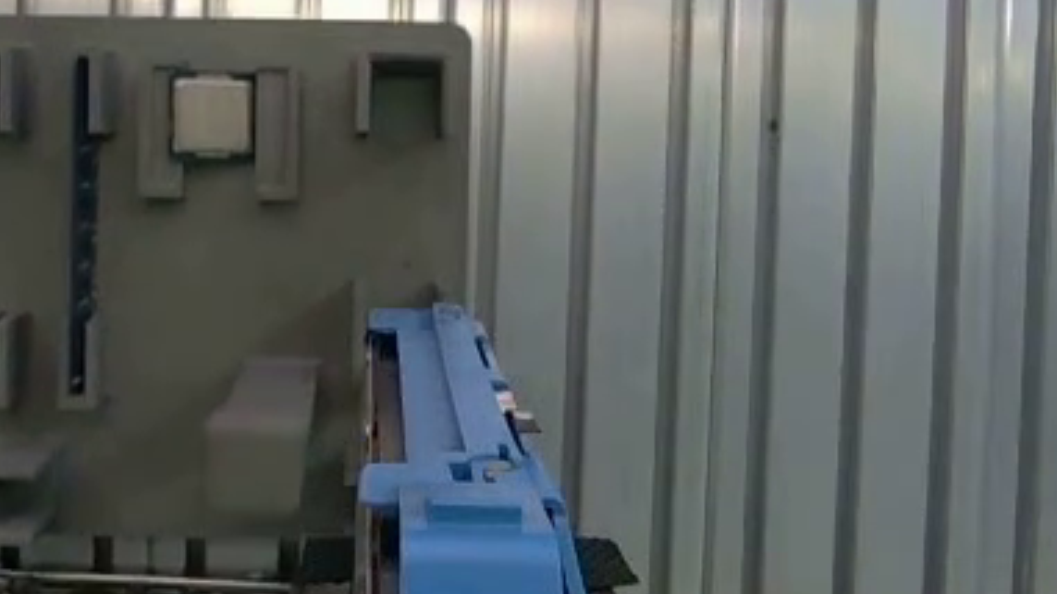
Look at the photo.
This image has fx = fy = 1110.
Prompt: Would the small processor chip near x=212, y=117 be on the right or left hand side of a person facing the camera head-on?
Response: right

Prompt: If the disk were turned to face the small processor chip near x=212, y=117, would it be facing to the left or right in the photo?
Response: left

